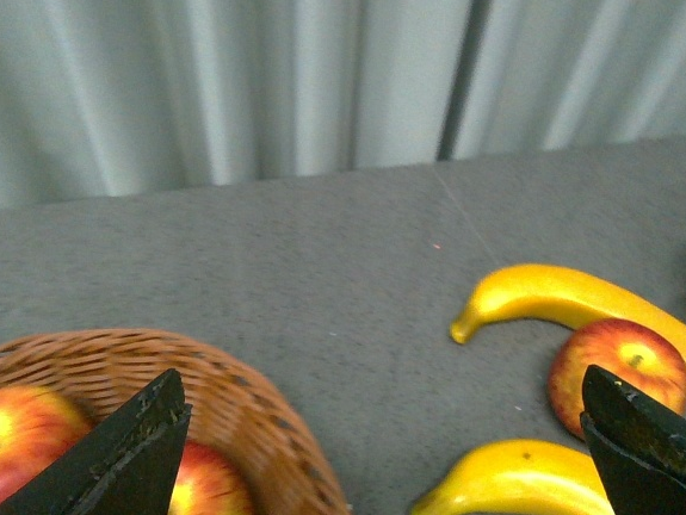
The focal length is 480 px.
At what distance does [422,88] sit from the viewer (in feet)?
1.548

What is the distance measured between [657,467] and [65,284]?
0.393 metres

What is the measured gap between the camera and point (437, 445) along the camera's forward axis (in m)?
0.289

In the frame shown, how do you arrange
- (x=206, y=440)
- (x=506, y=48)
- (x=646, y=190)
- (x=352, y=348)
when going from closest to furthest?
(x=206, y=440)
(x=352, y=348)
(x=506, y=48)
(x=646, y=190)

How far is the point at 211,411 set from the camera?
0.790ft

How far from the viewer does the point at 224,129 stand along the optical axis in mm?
439

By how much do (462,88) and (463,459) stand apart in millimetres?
381

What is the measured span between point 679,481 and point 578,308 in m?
0.297

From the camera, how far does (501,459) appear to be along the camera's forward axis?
252 millimetres

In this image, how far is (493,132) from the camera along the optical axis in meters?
0.551

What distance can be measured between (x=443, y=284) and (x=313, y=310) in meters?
0.111

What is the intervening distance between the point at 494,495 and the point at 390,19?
39.4cm

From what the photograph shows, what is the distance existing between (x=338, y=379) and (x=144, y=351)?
128 mm

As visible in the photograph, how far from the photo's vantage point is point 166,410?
8.4 cm

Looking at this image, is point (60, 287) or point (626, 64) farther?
point (626, 64)

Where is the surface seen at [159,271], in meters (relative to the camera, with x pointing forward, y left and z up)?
(0.381, 0.149, -0.011)

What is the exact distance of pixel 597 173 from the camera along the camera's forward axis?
0.536m

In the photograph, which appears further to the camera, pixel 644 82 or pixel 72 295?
pixel 644 82

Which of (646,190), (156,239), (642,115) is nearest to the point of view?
(156,239)

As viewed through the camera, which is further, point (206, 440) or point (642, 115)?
point (642, 115)

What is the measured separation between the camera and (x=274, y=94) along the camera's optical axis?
0.463 m

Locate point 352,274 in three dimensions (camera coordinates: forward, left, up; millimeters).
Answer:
(394, -8, -15)

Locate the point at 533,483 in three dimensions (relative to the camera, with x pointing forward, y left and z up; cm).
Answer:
(24.4, -9.9, -11.8)
